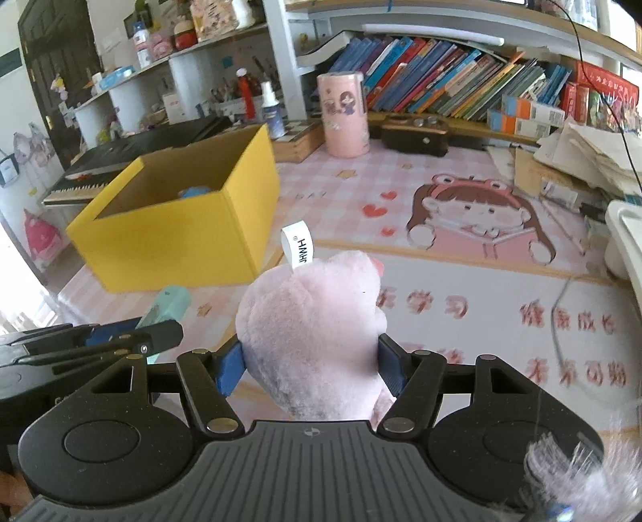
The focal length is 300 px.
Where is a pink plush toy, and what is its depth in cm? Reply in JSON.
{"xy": [317, 333], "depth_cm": 11.0}
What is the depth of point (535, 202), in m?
0.367
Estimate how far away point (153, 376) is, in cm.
7.8
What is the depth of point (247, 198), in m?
0.312
